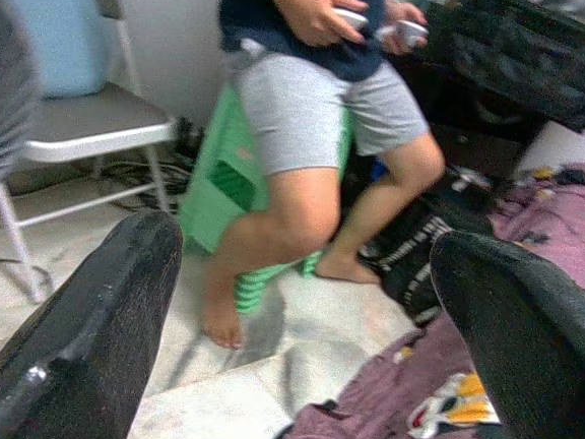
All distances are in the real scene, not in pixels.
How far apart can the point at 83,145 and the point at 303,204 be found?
47.9 cm

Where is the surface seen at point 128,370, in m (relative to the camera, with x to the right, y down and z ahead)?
(-0.030, 0.027, 0.074)

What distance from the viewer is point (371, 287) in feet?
4.300

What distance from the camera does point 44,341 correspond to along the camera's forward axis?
2.28 inches

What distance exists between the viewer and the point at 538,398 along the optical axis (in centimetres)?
7.0

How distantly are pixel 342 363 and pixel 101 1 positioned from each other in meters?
1.076

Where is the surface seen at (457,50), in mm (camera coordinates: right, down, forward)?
(431, -442, 1080)

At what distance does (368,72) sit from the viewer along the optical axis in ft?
2.835

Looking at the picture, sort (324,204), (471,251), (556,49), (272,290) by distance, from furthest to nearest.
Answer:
(272,290)
(556,49)
(324,204)
(471,251)

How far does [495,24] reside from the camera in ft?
3.313

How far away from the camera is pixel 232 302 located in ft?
3.256

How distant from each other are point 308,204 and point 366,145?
33.3cm

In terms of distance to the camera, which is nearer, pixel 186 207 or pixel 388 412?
pixel 388 412

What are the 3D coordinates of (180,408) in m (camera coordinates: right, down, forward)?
(-0.232, 0.388, 0.852)

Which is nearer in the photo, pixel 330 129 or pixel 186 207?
pixel 330 129

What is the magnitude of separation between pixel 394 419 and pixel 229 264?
0.446 m

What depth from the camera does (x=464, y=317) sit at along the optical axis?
9.2 cm

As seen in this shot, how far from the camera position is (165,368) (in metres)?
0.904

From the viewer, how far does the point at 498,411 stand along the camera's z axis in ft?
0.269

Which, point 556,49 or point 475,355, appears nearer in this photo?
point 475,355

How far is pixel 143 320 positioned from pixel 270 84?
726 millimetres

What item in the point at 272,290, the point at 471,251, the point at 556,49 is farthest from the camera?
the point at 272,290

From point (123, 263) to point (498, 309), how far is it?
6.9cm
